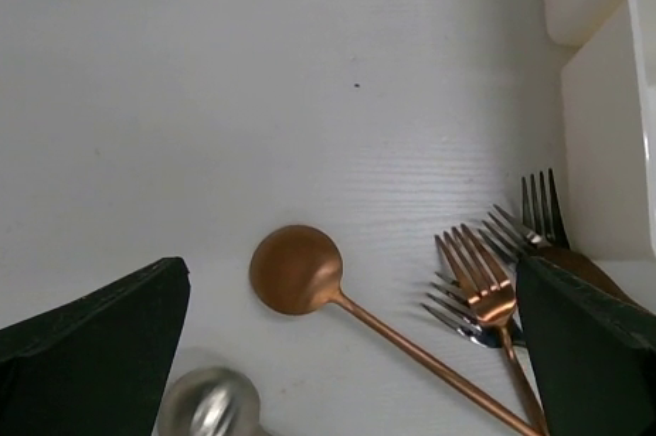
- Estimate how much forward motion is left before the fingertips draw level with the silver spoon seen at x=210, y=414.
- 0.4 inches more.
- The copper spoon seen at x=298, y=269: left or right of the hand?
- Should be left.
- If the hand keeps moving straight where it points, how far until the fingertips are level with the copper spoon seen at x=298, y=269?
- About 3.0 inches.
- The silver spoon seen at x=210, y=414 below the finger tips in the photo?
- Yes.
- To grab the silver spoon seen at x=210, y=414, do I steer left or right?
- Pretty sure it's left.
